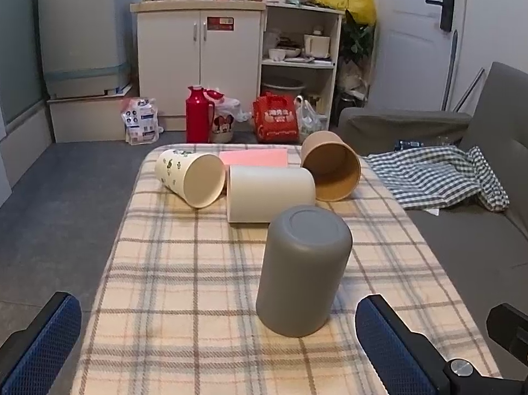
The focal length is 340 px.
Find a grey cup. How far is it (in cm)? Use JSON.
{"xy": [304, 270], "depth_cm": 23.8}
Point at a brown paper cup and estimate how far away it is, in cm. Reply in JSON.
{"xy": [331, 165], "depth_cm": 51.7}
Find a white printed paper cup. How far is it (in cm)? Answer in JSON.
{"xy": [190, 177], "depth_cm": 41.5}
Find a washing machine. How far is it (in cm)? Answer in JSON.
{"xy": [85, 30], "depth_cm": 156.7}
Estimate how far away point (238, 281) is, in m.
0.337
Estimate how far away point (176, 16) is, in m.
1.653
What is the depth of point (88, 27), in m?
1.557
